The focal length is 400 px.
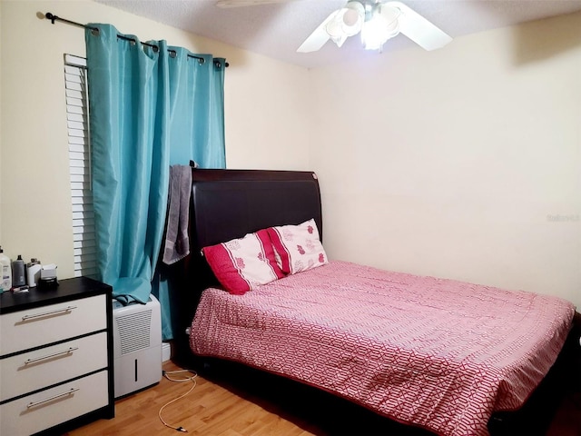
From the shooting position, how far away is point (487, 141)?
279 centimetres

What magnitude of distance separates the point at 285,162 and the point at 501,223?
1.81 meters

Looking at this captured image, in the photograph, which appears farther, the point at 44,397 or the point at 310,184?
the point at 310,184

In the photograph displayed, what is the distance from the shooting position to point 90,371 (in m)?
2.02

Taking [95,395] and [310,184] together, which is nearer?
[95,395]

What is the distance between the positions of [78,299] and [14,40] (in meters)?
1.38

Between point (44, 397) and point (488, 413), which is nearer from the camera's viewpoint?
point (488, 413)

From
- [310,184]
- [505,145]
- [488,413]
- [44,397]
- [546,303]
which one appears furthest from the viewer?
[310,184]

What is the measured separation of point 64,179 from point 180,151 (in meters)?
0.76

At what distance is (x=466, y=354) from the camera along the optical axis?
1637mm

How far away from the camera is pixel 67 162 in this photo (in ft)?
7.48

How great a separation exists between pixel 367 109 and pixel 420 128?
52 centimetres

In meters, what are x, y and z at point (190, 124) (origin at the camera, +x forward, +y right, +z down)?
(2.77, -0.70, -0.65)

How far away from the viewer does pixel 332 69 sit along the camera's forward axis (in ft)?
11.7

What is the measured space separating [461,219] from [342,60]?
1674mm

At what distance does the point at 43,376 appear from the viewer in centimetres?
186

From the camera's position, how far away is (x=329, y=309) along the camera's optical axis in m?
2.22

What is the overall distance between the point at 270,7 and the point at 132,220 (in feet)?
5.09

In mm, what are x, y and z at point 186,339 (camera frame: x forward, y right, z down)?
(2645, -693, 808)

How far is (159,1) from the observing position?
2.33 meters

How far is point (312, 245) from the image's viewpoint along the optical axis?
3201 millimetres

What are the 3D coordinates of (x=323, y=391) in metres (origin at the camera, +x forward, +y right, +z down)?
(1.97, 0.16, 0.86)

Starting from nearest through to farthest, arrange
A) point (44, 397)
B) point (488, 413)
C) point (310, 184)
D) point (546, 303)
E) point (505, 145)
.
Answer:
1. point (488, 413)
2. point (44, 397)
3. point (546, 303)
4. point (505, 145)
5. point (310, 184)
